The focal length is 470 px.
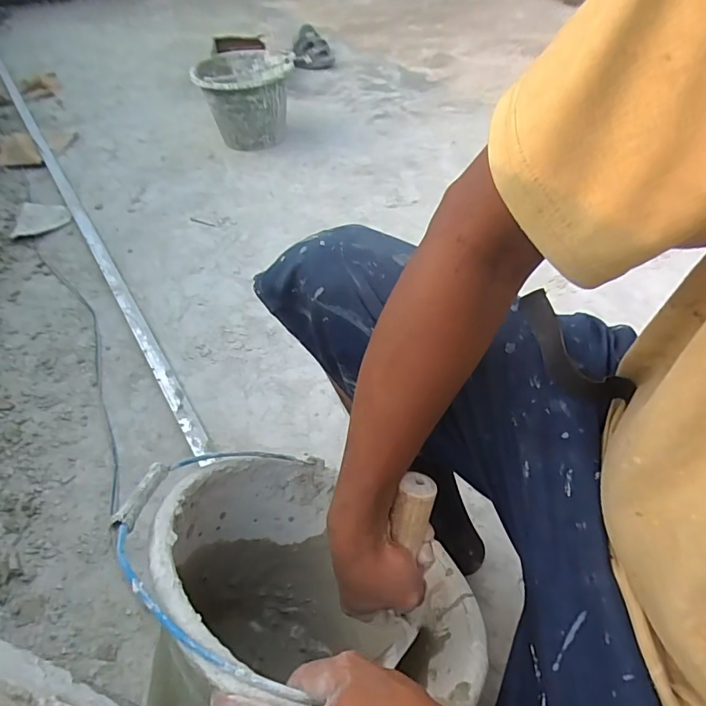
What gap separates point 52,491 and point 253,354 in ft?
1.25

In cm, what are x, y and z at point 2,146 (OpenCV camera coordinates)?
(-108.9, -64.1, 145.0)

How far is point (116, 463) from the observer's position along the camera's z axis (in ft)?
2.44

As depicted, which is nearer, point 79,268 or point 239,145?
point 79,268

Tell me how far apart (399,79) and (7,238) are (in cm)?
134.8

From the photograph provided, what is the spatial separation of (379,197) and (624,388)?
96.7cm

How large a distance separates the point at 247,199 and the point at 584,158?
1.14m

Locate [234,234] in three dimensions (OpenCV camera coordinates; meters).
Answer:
(-0.290, -0.289, 1.139)

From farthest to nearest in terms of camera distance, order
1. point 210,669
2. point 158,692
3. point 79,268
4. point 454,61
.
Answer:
point 454,61 > point 79,268 > point 158,692 > point 210,669

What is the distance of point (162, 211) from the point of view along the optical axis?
1249 mm

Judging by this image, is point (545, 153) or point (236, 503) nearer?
point (545, 153)

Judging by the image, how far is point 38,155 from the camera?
141.9 cm

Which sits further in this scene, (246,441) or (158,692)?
(246,441)

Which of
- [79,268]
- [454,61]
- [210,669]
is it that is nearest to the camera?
[210,669]

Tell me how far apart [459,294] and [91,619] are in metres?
0.63

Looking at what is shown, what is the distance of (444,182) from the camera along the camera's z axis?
1.27 metres

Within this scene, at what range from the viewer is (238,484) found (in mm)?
495

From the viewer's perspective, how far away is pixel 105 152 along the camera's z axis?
4.786 ft

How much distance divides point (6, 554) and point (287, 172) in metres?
1.07

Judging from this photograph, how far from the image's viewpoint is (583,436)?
1.208ft

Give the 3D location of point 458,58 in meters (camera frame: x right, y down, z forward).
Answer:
(0.412, -1.152, 1.823)

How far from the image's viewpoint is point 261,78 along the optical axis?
1.31 metres

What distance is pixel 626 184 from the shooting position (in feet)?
0.63
